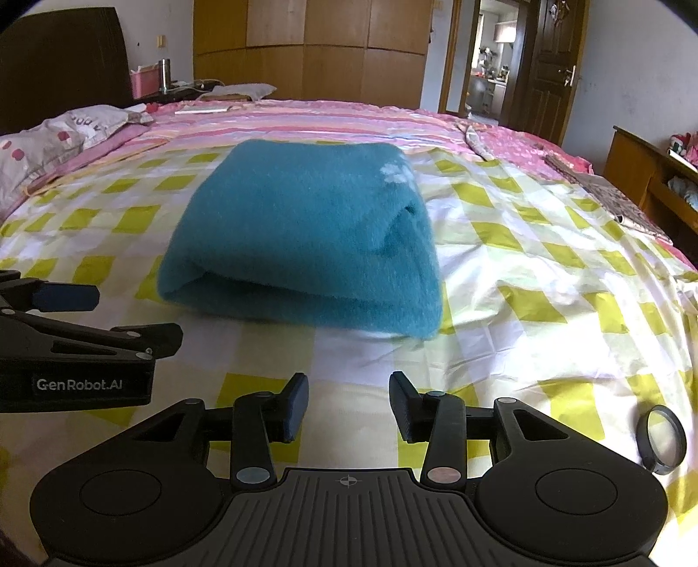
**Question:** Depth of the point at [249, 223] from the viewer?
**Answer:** 21.9 centimetres

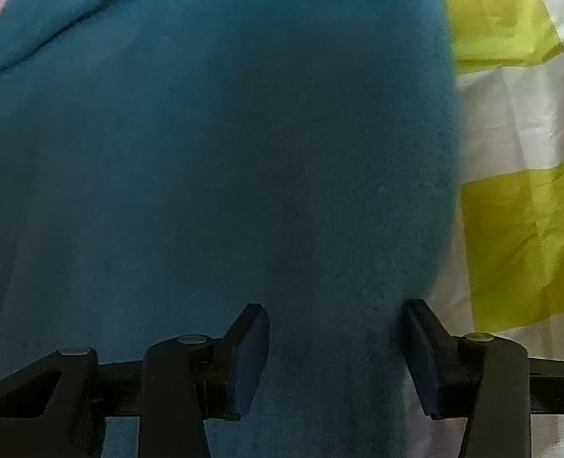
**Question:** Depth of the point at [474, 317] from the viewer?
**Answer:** 15.3 centimetres

